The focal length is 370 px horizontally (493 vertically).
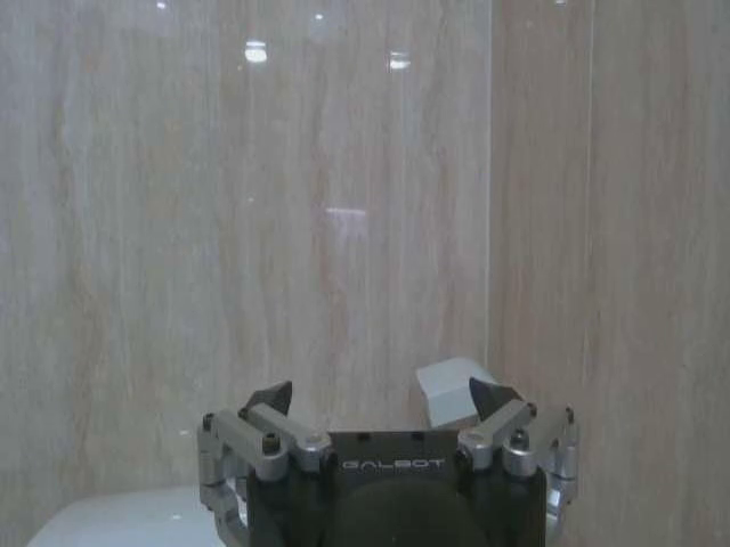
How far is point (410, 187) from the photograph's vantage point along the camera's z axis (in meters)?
0.640

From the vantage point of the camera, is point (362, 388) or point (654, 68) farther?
point (362, 388)

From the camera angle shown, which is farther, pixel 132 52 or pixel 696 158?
pixel 132 52

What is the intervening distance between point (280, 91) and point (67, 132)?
0.333 metres

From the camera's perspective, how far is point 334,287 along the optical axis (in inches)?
24.64

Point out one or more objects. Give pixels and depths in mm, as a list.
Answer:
- small white wall box (449,389): 519 mm

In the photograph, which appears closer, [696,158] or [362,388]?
[696,158]

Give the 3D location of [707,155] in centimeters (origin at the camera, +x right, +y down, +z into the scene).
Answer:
(26.3, -7.5, 29.3)

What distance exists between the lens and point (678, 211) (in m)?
0.317

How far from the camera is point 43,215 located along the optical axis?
22.51 inches

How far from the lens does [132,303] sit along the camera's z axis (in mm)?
588

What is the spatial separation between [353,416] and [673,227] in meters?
0.477

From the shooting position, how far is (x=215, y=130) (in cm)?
59.8

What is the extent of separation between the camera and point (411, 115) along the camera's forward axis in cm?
63.9

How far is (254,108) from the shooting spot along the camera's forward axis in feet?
1.986

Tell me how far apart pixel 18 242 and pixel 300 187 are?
17.24 inches

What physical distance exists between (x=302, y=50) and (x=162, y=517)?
1.851ft

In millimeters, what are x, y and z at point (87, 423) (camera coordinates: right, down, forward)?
(-456, 168, 585)
